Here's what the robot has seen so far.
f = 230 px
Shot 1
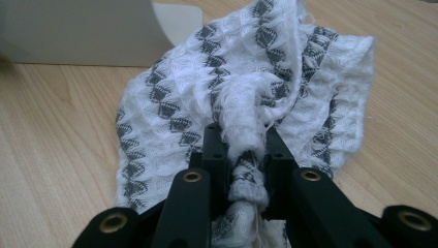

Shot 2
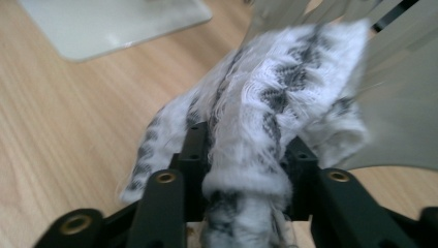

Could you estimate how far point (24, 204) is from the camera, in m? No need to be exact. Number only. 0.10
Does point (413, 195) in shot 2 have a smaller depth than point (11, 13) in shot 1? No
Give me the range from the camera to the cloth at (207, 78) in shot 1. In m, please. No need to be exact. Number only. 0.11
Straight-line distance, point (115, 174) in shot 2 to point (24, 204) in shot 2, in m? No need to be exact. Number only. 0.04
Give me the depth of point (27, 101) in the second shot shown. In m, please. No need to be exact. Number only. 0.12
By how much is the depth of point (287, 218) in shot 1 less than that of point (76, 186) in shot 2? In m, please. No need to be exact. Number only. 0.04
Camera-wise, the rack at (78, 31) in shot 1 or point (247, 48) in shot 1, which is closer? point (247, 48) in shot 1
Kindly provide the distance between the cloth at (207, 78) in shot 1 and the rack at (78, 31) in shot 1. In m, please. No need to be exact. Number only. 0.10
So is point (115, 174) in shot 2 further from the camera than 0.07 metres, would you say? Yes
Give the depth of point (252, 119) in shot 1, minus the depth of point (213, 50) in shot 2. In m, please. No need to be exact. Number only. -0.11
